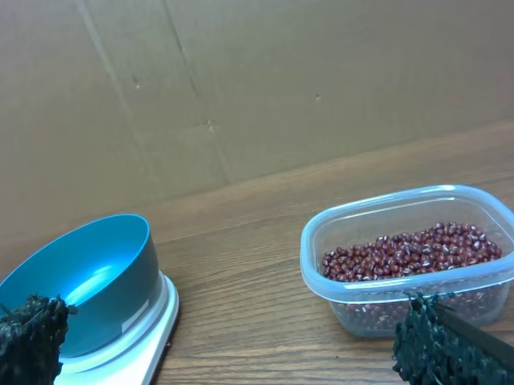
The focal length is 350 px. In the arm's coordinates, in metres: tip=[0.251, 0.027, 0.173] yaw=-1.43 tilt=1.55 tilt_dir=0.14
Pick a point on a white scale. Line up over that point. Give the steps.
White scale: pixel (122, 363)
Going straight down, the gripper lands: below the image
Error right in the image ≈ -0.162 m
Error up in the image ≈ 0.143 m
Image right, in the arm's axes = (cos(yaw), sin(yaw)) = (cos(-1.43), sin(-1.43)) = (0.140, -0.990)
Image up, in the arm's axes = (-sin(yaw), cos(yaw)) = (0.990, 0.140)
Move = error right · image right + error up · image up = -0.162 · (0.140, -0.990) + 0.143 · (0.990, 0.140) = (0.119, 0.180) m
Target = tip + move = (0.251, 0.027) + (0.119, 0.180) = (0.370, 0.207) m
Distance to move = √(0.119² + 0.180²) = 0.216 m
Lined up before moving (within 0.02 m)? 0.216 ≥ 0.02, so no
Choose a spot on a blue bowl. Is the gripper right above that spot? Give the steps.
Blue bowl: pixel (95, 266)
Going straight down, the gripper lands: below the image
Error right in the image ≈ -0.223 m
Error up in the image ≈ 0.267 m
Image right, in the arm's axes = (cos(yaw), sin(yaw)) = (cos(-1.43), sin(-1.43)) = (0.140, -0.990)
Image up, in the arm's axes = (-sin(yaw), cos(yaw)) = (0.990, 0.140)
Move = error right · image right + error up · image up = -0.223 · (0.140, -0.990) + 0.267 · (0.990, 0.140) = (0.233, 0.258) m
Target = tip + move = (0.251, 0.027) + (0.233, 0.258) = (0.484, 0.285) m
Distance to move = √(0.233² + 0.258²) = 0.348 m
Lined up (within 0.02 m)? 0.348 ≥ 0.02, so no
